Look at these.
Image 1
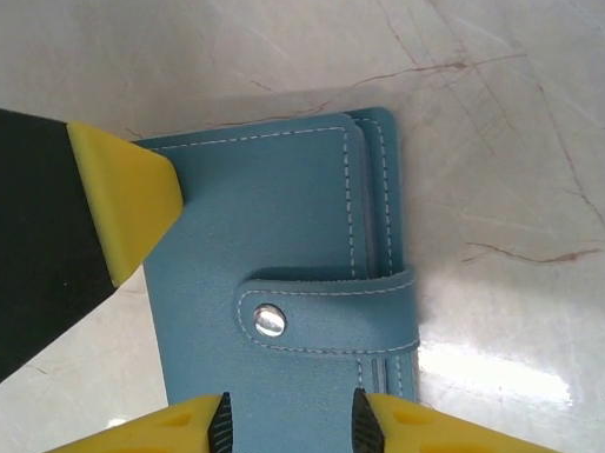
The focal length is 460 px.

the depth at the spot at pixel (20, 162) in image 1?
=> 8 centimetres
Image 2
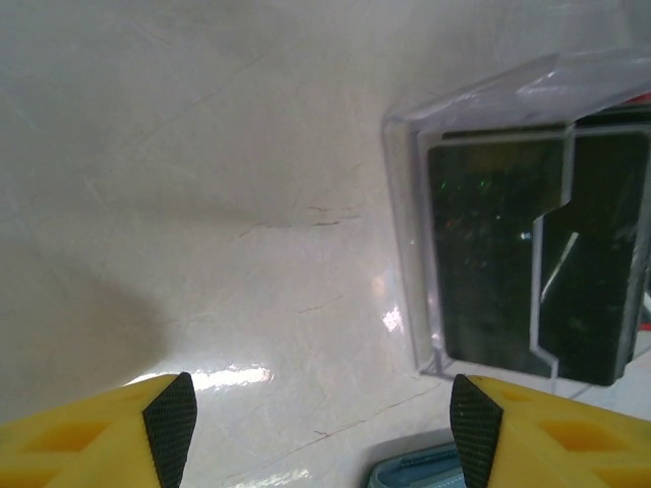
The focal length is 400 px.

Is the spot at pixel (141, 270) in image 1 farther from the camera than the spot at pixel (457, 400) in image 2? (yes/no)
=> yes
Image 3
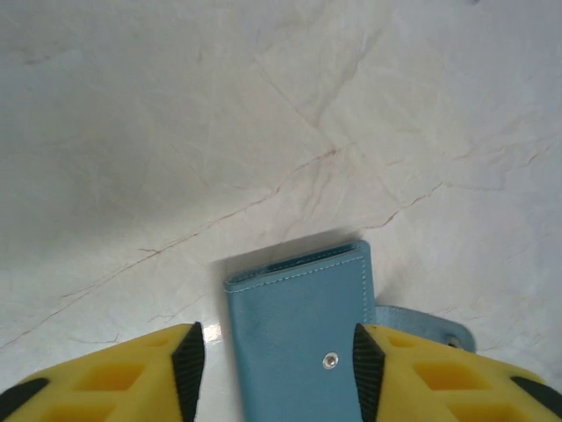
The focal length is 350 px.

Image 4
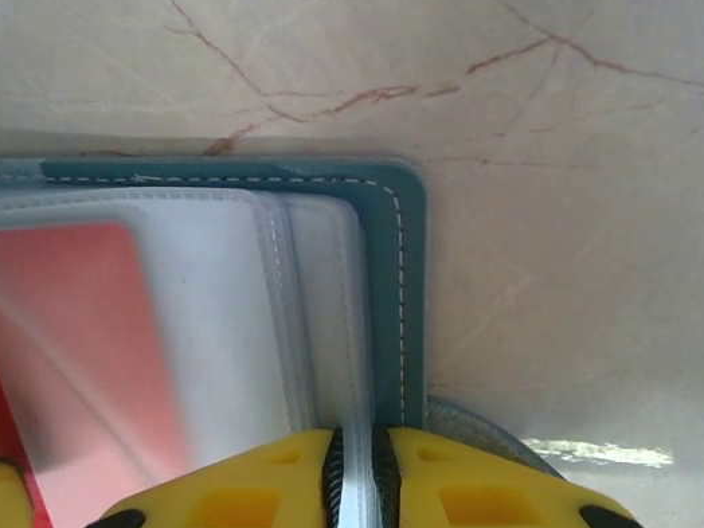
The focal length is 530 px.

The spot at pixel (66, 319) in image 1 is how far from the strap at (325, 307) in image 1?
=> 6 centimetres
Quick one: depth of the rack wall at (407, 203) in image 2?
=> 14 centimetres
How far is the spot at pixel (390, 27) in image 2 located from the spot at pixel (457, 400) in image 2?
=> 10 centimetres
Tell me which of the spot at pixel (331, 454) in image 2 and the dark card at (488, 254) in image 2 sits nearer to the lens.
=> the dark card at (488, 254) in image 2
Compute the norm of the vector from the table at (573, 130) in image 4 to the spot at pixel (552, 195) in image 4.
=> 1 centimetre
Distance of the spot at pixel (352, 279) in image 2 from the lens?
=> 13 centimetres
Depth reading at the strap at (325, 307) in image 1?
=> 12 centimetres
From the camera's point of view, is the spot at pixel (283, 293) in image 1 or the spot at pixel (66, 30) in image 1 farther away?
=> the spot at pixel (66, 30) in image 1
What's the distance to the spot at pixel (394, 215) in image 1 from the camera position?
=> 12 centimetres
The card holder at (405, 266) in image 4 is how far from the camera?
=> 8 centimetres
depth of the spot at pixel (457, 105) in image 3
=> 21 centimetres
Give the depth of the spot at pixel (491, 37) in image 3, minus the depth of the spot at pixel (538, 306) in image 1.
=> 10 centimetres
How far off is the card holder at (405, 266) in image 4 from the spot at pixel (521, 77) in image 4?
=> 3 centimetres
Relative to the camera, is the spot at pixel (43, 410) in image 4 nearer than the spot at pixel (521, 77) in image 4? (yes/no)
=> no
